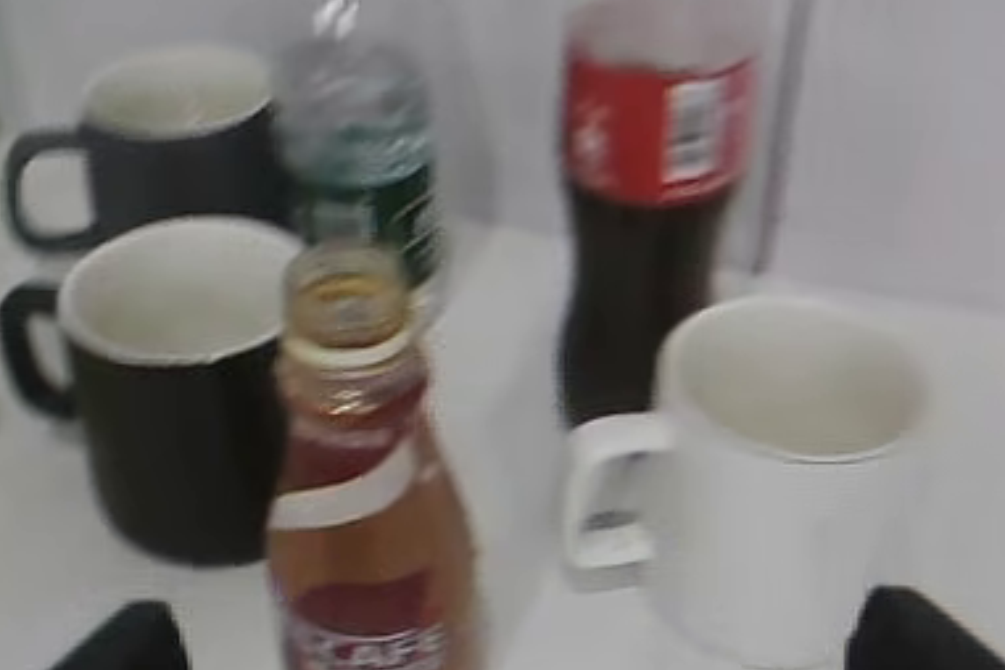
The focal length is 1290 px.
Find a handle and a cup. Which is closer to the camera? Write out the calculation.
Handle: at (30, 304), depth ~ 43.2 cm
Cup: at (784, 420), depth ~ 39.1 cm
Comparison: 39.1 < 43.2
Closer to the camera: cup
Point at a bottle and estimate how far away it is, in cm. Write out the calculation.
Position in the image: (367, 534)
Opposite edges: (274, 513), (461, 501)
Span in pixels = sqrt((461 - 274)**2 + (513 - 501)**2) = 187 px
Actual span ~ 4.4 cm
Distance from the camera = focal length * actual span / span in pixels = 1290 * 4.4 / 187 = 30.4 cm
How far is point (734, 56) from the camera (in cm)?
38.2
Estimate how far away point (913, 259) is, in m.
0.534
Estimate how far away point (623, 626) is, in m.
0.391
